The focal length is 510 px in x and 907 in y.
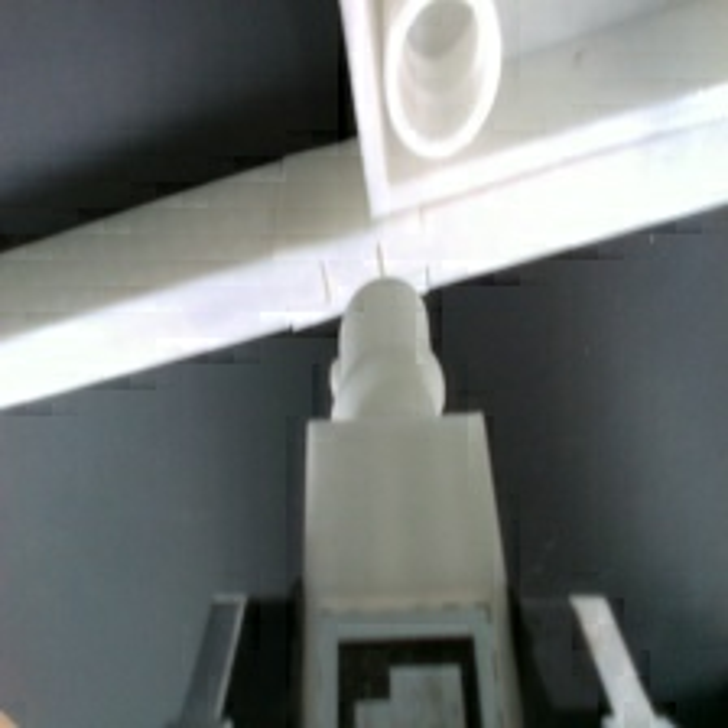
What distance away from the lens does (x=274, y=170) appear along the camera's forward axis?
195mm

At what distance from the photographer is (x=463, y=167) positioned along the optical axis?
162mm

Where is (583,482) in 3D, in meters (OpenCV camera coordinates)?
(0.121, 0.040, 0.292)

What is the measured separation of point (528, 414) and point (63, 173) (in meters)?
0.218

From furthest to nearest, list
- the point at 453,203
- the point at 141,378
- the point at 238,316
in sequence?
1. the point at 141,378
2. the point at 238,316
3. the point at 453,203

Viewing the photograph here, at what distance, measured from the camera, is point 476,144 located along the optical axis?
163 mm

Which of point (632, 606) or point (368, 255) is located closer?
point (368, 255)

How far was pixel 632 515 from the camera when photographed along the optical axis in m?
0.308

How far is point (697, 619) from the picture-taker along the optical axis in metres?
0.369

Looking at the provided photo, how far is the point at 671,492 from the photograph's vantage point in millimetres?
298

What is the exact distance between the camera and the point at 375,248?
176 mm

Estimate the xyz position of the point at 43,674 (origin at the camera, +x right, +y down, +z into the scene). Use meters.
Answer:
(-0.251, 0.138, 0.397)

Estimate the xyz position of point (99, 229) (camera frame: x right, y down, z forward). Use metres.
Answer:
(-0.108, -0.029, 0.205)

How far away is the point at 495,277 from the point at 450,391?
0.047m

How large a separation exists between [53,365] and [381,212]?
5.13 inches

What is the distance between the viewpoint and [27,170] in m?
0.197

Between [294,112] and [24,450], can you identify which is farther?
[24,450]

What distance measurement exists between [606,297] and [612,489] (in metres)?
0.093

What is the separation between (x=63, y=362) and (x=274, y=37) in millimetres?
106

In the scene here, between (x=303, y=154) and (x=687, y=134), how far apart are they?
0.418 ft

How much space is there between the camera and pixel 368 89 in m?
0.149

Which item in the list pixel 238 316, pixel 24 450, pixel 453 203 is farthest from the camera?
pixel 24 450

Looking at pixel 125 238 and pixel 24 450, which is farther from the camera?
pixel 24 450
